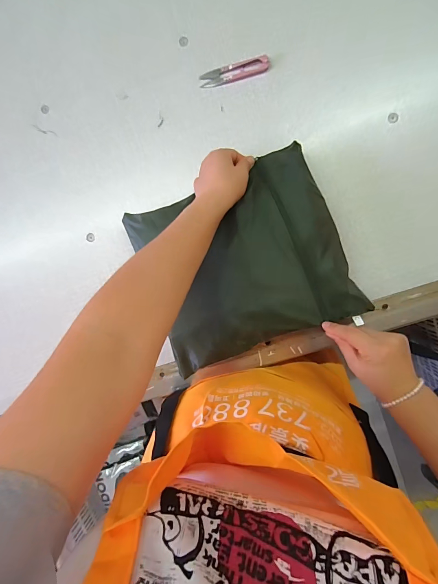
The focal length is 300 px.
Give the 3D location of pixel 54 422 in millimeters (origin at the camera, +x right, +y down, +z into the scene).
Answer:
(-113, 90, 206)

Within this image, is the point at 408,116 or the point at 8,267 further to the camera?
the point at 8,267

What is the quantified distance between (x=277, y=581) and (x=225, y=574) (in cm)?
2.6

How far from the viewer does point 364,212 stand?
0.441 m

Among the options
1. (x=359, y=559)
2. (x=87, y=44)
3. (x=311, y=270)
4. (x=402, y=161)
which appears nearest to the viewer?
(x=359, y=559)

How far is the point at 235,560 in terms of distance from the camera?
158 millimetres

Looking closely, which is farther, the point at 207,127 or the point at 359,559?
the point at 207,127

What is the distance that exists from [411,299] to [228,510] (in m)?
0.388

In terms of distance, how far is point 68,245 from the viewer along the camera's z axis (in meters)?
0.499

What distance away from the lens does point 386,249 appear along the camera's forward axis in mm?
440

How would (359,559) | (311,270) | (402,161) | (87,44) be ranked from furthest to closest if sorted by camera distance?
1. (87,44)
2. (402,161)
3. (311,270)
4. (359,559)

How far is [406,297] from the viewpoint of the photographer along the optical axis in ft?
1.426

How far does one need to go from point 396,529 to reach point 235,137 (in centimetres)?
47.3

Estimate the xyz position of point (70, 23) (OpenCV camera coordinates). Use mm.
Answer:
(-237, -428, 480)

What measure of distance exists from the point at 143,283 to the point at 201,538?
7.69 inches

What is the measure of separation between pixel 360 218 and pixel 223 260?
0.709 ft

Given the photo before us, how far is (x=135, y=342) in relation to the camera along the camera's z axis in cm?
26.4

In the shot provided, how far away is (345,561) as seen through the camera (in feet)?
0.533

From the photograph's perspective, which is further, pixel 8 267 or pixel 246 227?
pixel 8 267

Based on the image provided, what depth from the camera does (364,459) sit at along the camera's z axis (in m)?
0.352

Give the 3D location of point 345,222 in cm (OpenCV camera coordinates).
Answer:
(18.7, -10.2, 44.3)

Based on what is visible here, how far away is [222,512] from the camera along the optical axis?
182mm

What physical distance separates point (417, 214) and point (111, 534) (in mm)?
498
